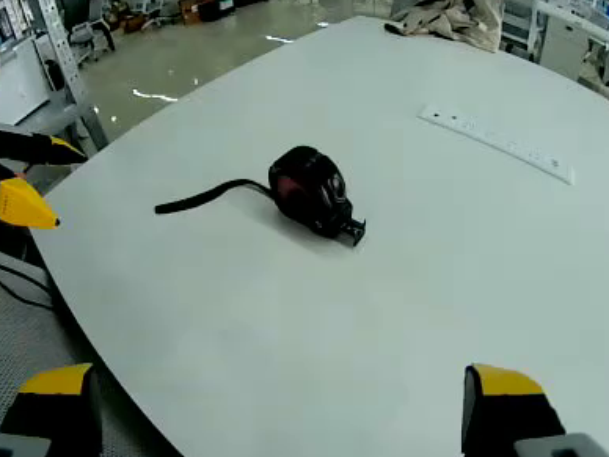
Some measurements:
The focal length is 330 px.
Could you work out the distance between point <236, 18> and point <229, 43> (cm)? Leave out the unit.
123.3
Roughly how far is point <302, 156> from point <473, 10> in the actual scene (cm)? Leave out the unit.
106.2
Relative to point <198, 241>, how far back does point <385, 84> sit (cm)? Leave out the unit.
23.9
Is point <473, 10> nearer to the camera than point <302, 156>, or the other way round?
point <302, 156>
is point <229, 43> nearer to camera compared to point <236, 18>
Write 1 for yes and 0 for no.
1
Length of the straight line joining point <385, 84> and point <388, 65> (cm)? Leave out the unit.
11.1
